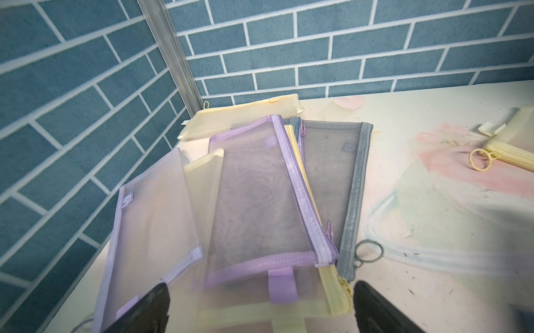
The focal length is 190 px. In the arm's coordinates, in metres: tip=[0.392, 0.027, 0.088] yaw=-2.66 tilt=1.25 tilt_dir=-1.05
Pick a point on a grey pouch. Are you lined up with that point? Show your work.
Grey pouch: pixel (334, 144)
Going straight down, the gripper lands at: (275, 317)
Gap right in the picture ≈ 0.100 m
Gap up in the picture ≈ 0.196 m
Picture right, in the arm's axes = (cos(yaw), sin(yaw)) = (cos(-2.66), sin(-2.66)) = (-0.886, -0.463)
Picture up, in the arm's axes = (-sin(yaw), cos(yaw)) = (0.463, -0.886)
Move = gap right × picture right + gap up × picture up = 0.100 × (-0.886, -0.463) + 0.196 × (0.463, -0.886) = (0.002, -0.220) m
Goal = tip + move = (0.392, 0.027) + (0.002, -0.220) = (0.394, -0.193) m
Length of the move = √(0.002² + (-0.220)²) = 0.220 m
Lined up (within 0.02 m)? 0.220 ≥ 0.02, so no
